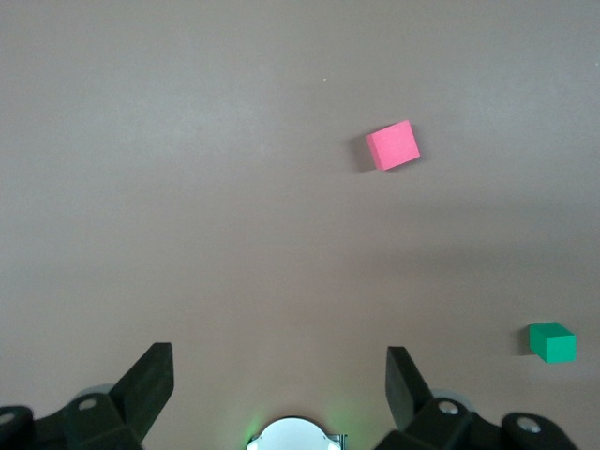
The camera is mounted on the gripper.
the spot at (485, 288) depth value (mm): 655
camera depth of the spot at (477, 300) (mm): 660
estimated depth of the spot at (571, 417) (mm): 701
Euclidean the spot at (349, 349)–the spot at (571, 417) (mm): 456
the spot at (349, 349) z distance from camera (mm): 687
